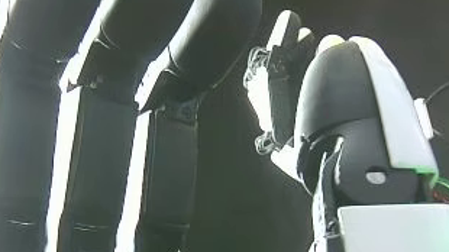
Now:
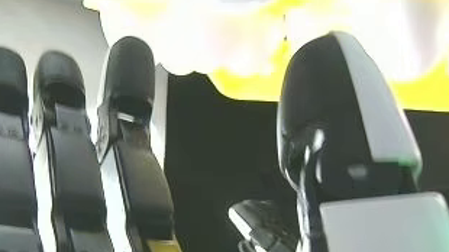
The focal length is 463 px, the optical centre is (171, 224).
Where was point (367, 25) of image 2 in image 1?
out of view
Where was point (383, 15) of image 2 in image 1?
out of view
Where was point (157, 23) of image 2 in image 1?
out of view
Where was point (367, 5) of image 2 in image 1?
out of view
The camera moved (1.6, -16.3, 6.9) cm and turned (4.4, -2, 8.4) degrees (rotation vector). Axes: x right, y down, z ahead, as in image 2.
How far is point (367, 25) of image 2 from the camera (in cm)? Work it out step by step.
Match in image 1: out of view, so can't triangulate
Depth ≈ 18.3 cm
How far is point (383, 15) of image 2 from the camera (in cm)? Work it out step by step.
Match in image 1: out of view, so can't triangulate
Depth ≈ 17.5 cm
